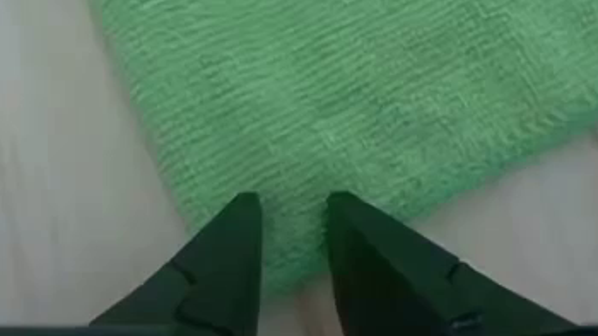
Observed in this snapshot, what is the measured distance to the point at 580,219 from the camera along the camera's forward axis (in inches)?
4.78

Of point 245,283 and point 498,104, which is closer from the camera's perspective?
point 245,283

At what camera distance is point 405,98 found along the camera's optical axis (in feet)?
0.385

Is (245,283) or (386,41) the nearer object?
(245,283)

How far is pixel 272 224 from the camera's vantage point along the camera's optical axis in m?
0.110

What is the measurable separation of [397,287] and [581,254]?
66mm

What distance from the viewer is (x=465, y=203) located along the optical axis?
0.393ft

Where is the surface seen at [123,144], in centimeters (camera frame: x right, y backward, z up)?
(-3.8, -11.6, 0.5)

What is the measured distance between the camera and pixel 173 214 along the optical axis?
0.114m

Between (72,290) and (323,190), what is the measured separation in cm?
5.4

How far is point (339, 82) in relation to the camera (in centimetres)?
11.6

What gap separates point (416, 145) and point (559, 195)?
0.032m

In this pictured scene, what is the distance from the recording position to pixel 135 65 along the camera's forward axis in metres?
0.112

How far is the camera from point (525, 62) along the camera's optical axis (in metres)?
0.121

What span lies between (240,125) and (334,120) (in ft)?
0.063

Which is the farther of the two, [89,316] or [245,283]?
[89,316]

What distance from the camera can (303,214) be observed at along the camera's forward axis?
0.111 m

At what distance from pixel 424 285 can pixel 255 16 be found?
0.070m

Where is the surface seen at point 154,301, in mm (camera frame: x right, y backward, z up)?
(-17, -64, -15)

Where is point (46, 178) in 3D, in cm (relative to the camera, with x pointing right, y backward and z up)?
(-5.3, -11.3, -0.2)

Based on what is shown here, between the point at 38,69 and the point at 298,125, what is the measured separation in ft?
0.194
